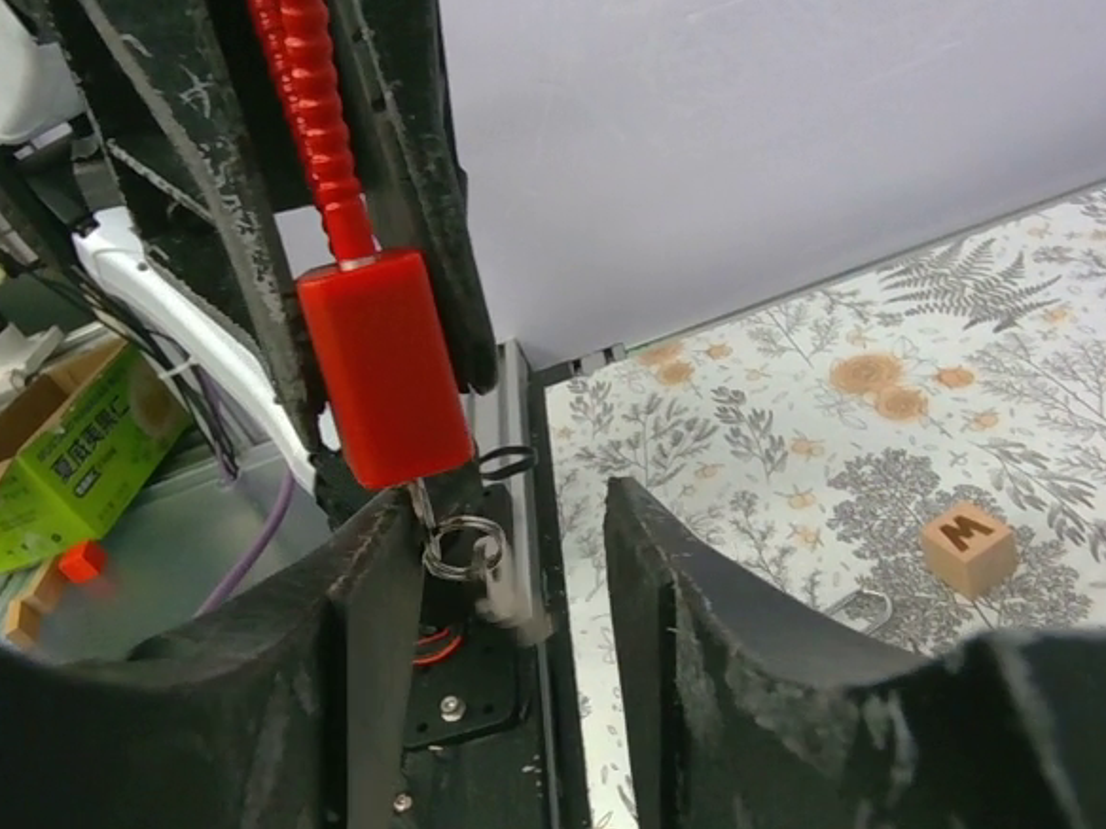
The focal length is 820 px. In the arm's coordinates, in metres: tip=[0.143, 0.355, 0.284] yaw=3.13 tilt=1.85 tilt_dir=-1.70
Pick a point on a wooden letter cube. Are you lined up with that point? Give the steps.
Wooden letter cube: pixel (970, 546)
Where the gripper would land if lowered straight down: (512, 495)
Offset right in the image ≈ 0.132 m
Offset up in the image ≈ 0.172 m, ignoring height (the point only appears below the landing spot because of the viewpoint)
Image right, in the arm's axes = (cos(yaw), sin(yaw)) = (cos(3.13), sin(3.13)) = (-1.000, 0.012)
Image up, in the arm's axes = (-sin(yaw), cos(yaw)) = (-0.012, -1.000)
Move = offset right × image right + offset up × image up = 0.132 × (-1.000, 0.012) + 0.172 × (-0.012, -1.000) = (-0.134, -0.170) m
Goal = tip + move = (0.143, 0.355) + (-0.134, -0.170) = (0.009, 0.185) m
Distance to move = √((-0.134)² + (-0.170)²) = 0.216 m
Lined up (within 0.02 m)? 0.216 ≥ 0.02, so no
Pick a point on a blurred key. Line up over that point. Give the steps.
Blurred key: pixel (517, 608)
Where the gripper would land if lowered straight down: (512, 495)
Offset right in the image ≈ -0.109 m
Offset up in the image ≈ 0.236 m, ignoring height (the point only appears below the landing spot because of the viewpoint)
Image right, in the arm's axes = (cos(yaw), sin(yaw)) = (cos(3.13), sin(3.13)) = (-1.000, 0.012)
Image up, in the arm's axes = (-sin(yaw), cos(yaw)) = (-0.012, -1.000)
Move = offset right × image right + offset up × image up = -0.109 × (-1.000, 0.012) + 0.236 × (-0.012, -1.000) = (0.106, -0.237) m
Goal = tip + move = (0.143, 0.355) + (0.106, -0.237) = (0.249, 0.118) m
Distance to move = √(0.106² + (-0.237)²) = 0.260 m
Lined up to begin with (within 0.02 m)? 0.260 ≥ 0.02, so no
